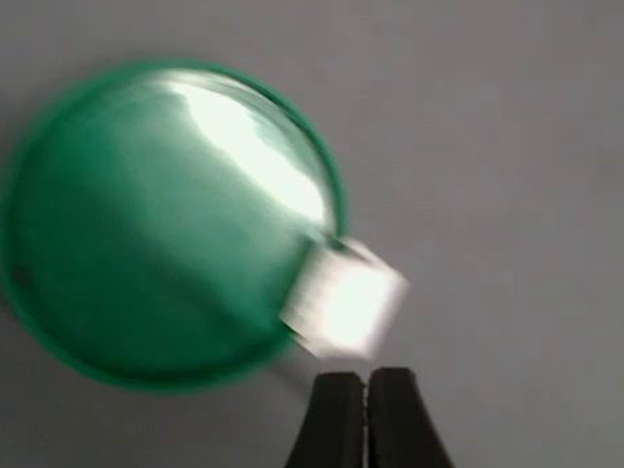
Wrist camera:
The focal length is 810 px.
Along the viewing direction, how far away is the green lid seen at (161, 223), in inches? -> 8.4 inches
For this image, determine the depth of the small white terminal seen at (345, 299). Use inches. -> 8.5 inches
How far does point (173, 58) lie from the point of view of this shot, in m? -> 0.208 metres
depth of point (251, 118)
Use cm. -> 21.2 centimetres
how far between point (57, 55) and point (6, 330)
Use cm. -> 7.1 centimetres
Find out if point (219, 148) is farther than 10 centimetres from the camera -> Yes
